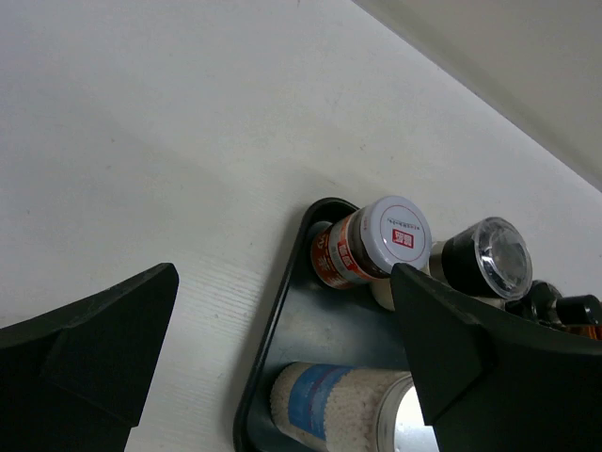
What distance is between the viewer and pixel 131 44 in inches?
12.71

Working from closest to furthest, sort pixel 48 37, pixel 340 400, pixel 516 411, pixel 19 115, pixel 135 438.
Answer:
pixel 516 411
pixel 340 400
pixel 135 438
pixel 19 115
pixel 48 37

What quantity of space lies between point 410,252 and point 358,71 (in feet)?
0.900

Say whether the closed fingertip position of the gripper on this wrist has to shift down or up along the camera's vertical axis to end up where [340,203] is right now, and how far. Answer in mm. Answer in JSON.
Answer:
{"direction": "up", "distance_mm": 43}

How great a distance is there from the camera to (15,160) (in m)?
0.259

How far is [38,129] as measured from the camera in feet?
0.889

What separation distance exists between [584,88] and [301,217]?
49.3cm

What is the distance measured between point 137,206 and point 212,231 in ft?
0.202

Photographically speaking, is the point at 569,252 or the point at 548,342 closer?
the point at 548,342

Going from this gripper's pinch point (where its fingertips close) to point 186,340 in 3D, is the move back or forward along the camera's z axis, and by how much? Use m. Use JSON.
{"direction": "forward", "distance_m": 0.130}

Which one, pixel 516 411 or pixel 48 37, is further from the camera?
pixel 48 37

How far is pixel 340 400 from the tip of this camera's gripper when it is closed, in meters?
0.107

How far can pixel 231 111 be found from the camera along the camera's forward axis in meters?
0.351

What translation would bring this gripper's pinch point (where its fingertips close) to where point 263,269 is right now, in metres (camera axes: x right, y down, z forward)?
(-0.022, 0.017, 0.174)

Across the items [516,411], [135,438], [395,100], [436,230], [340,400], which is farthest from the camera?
[395,100]

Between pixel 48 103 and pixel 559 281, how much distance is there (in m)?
0.648

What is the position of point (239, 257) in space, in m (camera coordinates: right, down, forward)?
(-0.047, 0.023, 0.316)

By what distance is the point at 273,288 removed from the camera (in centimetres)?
32.3

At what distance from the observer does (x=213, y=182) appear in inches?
12.74

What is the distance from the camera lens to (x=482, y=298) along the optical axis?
0.278 metres

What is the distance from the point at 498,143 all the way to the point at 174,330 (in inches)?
20.69

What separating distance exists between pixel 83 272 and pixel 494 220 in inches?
11.98

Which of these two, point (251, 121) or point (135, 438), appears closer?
point (135, 438)

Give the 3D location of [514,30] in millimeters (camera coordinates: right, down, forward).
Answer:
(296, -270, 488)

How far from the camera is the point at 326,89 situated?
1.365 feet

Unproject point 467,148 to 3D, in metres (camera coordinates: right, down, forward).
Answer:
(0.241, -0.115, 0.508)

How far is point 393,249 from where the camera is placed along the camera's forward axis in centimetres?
27.0
